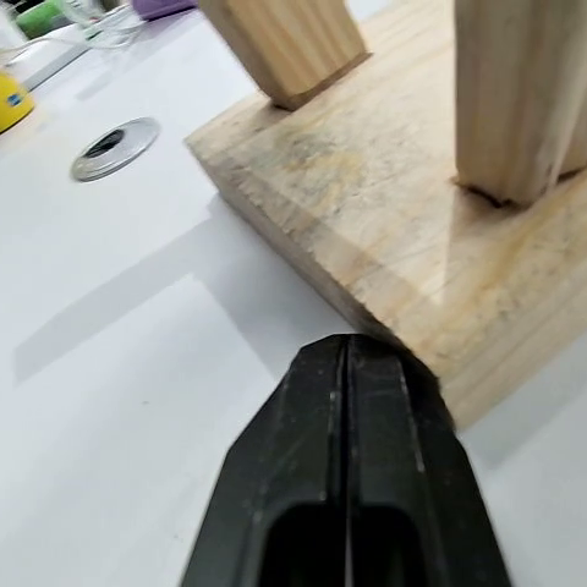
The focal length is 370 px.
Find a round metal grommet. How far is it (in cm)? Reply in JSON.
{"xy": [115, 148], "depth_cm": 23.0}
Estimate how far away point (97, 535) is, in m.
0.09
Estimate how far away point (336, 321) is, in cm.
10.5
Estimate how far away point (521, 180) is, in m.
0.07
